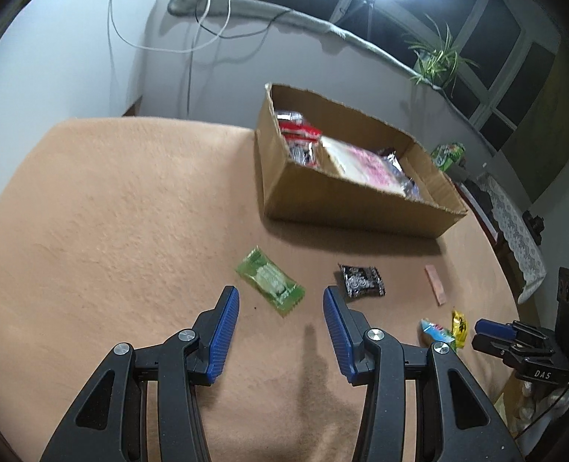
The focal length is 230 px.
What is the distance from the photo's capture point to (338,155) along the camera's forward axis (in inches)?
8.31

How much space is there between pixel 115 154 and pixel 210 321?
19.4cm

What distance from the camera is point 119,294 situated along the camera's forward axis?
10.9 centimetres

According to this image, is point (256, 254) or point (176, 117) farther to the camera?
point (176, 117)

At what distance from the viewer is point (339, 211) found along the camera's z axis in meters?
0.181

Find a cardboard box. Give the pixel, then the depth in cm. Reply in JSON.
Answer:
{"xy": [345, 205], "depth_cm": 17.3}

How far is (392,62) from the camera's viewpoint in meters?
0.500

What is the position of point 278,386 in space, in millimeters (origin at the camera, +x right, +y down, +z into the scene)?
(-3, 91, 111)

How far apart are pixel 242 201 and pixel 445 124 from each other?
3.108 feet

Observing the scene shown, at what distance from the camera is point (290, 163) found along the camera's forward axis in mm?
141

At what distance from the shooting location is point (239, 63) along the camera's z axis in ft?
1.596

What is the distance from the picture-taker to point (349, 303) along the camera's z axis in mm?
165

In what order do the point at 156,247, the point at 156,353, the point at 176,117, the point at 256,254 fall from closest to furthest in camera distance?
1. the point at 156,353
2. the point at 156,247
3. the point at 256,254
4. the point at 176,117

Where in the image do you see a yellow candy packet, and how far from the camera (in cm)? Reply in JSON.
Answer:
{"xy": [460, 322], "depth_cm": 18.3}

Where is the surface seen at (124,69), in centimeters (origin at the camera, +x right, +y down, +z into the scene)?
(-35.8, -36.4, 31.8)

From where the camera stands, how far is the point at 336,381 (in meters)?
0.123

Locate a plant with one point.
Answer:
(436,60)

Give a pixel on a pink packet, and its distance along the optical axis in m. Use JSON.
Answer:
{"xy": [436, 288], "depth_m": 0.208}

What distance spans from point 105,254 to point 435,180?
15.44 inches

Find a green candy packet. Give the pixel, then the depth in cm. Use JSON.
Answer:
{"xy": [272, 279], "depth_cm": 15.2}

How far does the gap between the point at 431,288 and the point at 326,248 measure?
0.453 feet

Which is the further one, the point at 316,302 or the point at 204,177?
the point at 204,177

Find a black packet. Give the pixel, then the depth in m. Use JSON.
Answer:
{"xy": [361, 281], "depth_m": 0.170}
